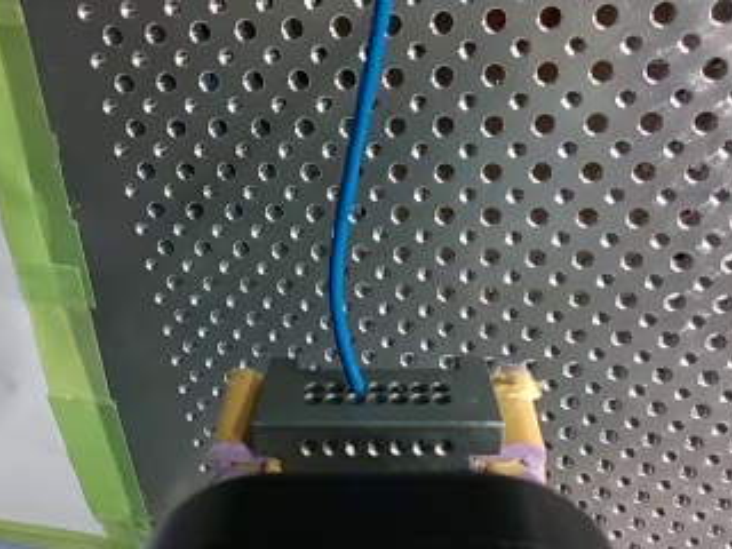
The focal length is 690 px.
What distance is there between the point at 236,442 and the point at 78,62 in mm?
249

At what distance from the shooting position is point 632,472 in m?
0.352

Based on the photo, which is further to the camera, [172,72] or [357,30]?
[172,72]

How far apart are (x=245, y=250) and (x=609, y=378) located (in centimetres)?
18.6

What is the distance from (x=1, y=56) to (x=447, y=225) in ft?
0.695

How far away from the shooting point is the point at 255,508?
0.076m

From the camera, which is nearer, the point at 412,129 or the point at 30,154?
the point at 412,129

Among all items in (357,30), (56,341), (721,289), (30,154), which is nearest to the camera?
(357,30)

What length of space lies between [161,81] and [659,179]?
213mm

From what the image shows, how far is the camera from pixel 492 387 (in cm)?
12.0

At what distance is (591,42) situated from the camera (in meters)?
0.259

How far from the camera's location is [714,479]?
1.129 ft

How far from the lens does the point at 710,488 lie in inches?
13.81

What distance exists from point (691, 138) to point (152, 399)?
30.7 centimetres

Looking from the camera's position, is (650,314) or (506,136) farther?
(650,314)

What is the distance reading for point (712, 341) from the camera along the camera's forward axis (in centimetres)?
31.3

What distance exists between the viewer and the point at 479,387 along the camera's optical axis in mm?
120

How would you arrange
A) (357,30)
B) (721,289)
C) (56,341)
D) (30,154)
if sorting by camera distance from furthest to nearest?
(56,341) > (30,154) > (721,289) > (357,30)

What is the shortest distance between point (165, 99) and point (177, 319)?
0.117 metres

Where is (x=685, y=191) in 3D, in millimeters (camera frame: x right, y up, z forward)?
(128, 33, 278)

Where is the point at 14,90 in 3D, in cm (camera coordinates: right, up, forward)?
(-15.9, 8.4, 31.8)

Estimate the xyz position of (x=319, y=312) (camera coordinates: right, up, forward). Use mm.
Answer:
(-23, -19, 343)

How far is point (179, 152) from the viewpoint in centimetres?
31.6
